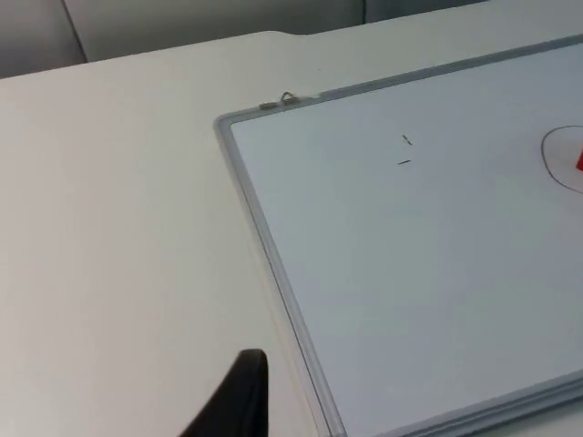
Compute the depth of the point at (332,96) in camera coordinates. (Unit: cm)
63.1cm
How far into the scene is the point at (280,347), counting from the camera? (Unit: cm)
42.7cm
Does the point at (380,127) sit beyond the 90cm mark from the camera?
No
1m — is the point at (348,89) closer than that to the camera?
Yes
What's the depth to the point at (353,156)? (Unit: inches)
22.0in
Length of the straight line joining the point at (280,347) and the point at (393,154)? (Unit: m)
0.238m
